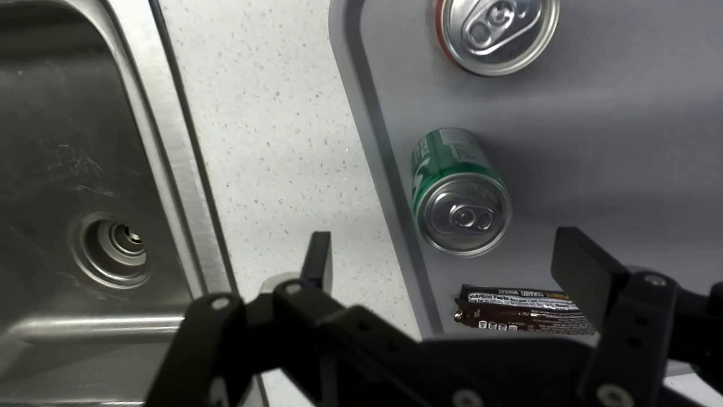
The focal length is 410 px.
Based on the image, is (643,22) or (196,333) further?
(643,22)

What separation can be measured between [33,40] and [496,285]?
515 millimetres

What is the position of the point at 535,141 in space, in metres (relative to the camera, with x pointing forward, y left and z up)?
(0.324, -0.134, 0.050)

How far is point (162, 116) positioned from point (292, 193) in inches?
4.79

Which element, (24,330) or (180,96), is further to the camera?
(24,330)

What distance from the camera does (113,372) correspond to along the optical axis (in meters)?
0.50

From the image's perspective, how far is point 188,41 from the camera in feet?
1.03

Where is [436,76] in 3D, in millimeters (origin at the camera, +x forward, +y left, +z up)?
(309, -54, 95)

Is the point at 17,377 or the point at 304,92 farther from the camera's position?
the point at 17,377

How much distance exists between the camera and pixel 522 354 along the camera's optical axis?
0.297ft

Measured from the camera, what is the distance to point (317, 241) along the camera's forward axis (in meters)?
0.15

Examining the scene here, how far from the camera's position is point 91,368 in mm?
509

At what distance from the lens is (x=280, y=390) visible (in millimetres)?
455

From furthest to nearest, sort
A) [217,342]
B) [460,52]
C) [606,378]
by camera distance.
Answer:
[460,52], [217,342], [606,378]

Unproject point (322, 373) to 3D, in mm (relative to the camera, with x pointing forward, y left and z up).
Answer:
(99, 10, -40)

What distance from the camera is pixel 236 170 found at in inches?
13.97

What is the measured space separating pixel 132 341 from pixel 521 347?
562 mm

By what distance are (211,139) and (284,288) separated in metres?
0.27

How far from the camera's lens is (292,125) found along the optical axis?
0.34 m

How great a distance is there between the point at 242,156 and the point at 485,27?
0.22 metres

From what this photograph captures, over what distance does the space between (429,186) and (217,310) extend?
0.498 feet

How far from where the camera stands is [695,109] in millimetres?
305

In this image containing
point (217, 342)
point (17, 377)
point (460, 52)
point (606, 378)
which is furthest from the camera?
point (17, 377)
